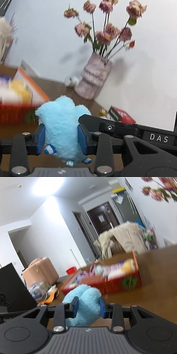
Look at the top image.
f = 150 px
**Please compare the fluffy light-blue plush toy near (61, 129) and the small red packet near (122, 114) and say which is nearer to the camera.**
It looks like the fluffy light-blue plush toy is nearer.

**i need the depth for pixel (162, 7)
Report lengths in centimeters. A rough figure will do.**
It's 64 cm away.

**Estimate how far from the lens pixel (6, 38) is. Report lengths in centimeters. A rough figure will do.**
It's about 90 cm away.

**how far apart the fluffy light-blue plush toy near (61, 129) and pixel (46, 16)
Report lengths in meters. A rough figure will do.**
~1.43 m

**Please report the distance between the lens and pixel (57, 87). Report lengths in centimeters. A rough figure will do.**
Pixel (57, 87) sits about 72 cm away.

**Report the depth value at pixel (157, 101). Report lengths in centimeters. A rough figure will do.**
About 64 cm.

